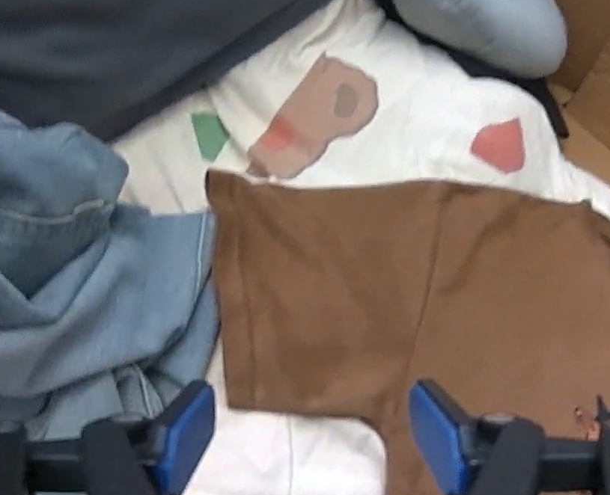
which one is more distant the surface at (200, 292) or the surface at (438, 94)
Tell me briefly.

The surface at (438, 94), I'd say.

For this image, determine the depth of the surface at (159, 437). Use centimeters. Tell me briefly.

It's about 9.5 cm away.

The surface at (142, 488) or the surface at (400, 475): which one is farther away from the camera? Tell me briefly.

The surface at (400, 475) is deeper.

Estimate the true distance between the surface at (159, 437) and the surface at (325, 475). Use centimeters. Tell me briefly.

They're about 25.0 cm apart.

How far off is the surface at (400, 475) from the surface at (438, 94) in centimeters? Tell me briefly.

Best guess: 32.7 cm.

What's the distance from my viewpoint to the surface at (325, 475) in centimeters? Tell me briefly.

About 31.9 cm.

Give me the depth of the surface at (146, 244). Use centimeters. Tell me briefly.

It's roughly 36.4 cm from the lens.

